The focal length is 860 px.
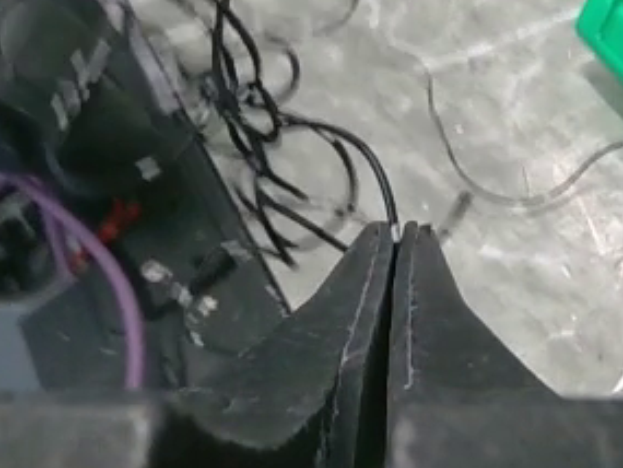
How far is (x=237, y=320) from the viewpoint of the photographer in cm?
43.3

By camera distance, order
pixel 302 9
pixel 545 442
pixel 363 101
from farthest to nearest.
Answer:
1. pixel 302 9
2. pixel 363 101
3. pixel 545 442

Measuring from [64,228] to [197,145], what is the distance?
8.2 cm

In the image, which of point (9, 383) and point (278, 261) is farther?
point (9, 383)

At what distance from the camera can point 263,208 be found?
0.456 meters

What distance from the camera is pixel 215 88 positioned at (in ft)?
1.645

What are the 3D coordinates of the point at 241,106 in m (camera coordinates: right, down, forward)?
(-0.039, -0.073, 0.491)

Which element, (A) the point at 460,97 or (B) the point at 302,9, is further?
(B) the point at 302,9

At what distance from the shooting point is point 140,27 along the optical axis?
55.1cm

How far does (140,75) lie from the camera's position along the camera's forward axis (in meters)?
0.528

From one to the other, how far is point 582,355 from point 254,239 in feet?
0.577

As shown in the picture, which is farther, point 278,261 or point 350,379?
point 278,261

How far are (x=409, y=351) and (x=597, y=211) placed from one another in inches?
12.44

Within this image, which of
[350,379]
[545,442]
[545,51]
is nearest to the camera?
[545,442]

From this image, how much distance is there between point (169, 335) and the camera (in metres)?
0.444

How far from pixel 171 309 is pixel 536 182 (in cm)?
19.2

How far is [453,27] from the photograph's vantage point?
1.497 feet

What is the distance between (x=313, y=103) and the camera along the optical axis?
0.472 metres

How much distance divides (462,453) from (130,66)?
52.3 centimetres

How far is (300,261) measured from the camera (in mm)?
434

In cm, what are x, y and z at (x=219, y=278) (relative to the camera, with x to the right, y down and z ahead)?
(-4.5, 2.1, 44.6)

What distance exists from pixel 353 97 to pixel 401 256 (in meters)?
0.345

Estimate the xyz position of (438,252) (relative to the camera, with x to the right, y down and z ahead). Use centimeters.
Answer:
(1.9, 0.3, 12.7)
